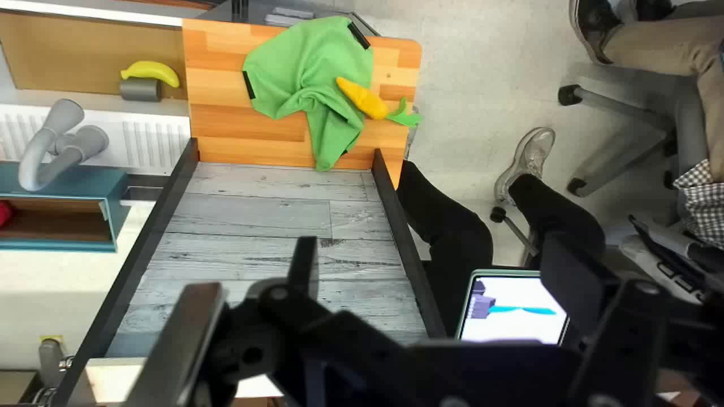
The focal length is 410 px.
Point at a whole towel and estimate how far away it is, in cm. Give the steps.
Position in the image: (308, 63)
Edges: (275, 37), (363, 125)
Span in pixels = √((363 − 275)² + (125 − 37)²) = 124 px
Actual span ≈ 19.4 cm
Depth = focal length × actual span / span in pixels = 410 × 19.4 / 124 = 64.1 cm
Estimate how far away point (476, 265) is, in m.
0.79
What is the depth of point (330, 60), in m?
0.65
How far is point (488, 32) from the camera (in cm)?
119.5
